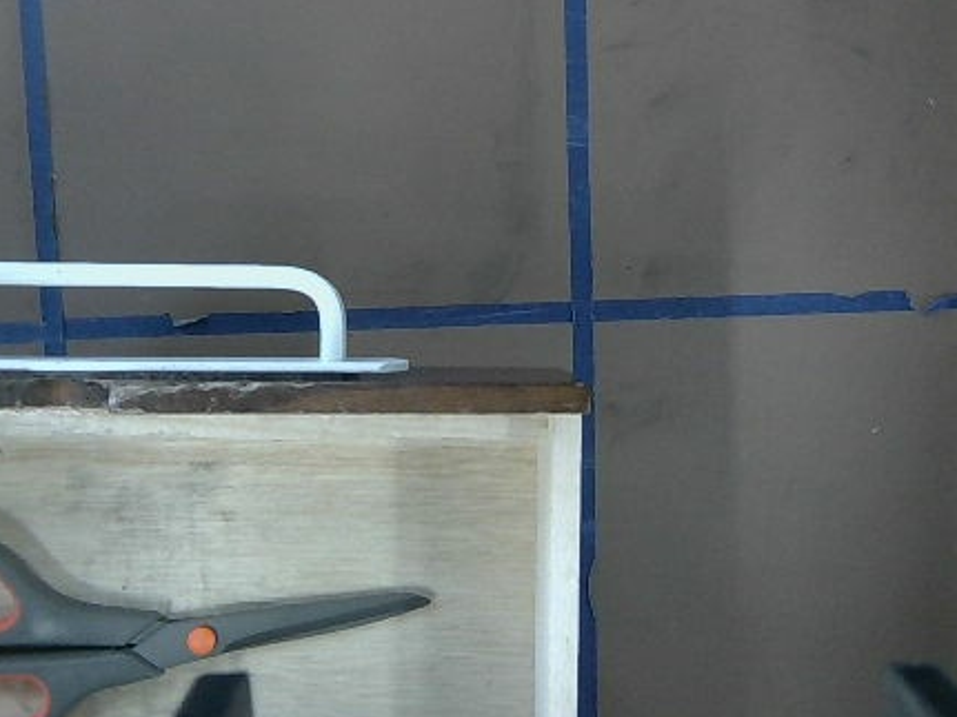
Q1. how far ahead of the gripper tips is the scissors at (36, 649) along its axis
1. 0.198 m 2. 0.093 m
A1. 1. 0.198 m

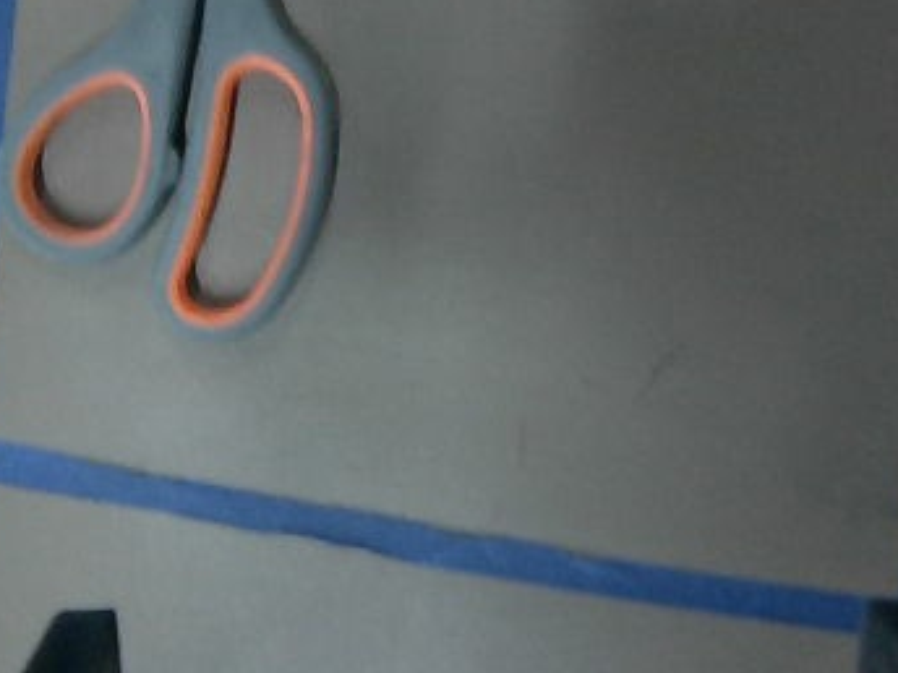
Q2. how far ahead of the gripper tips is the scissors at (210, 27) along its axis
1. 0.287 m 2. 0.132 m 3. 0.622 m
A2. 2. 0.132 m

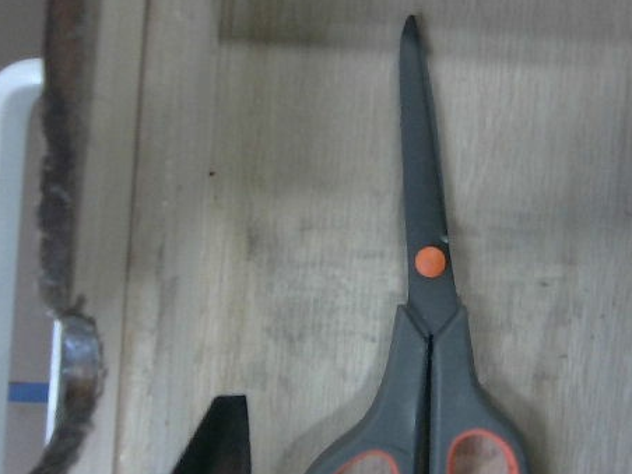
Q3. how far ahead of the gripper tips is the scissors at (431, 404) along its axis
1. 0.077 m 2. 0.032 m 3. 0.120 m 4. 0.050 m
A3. 4. 0.050 m

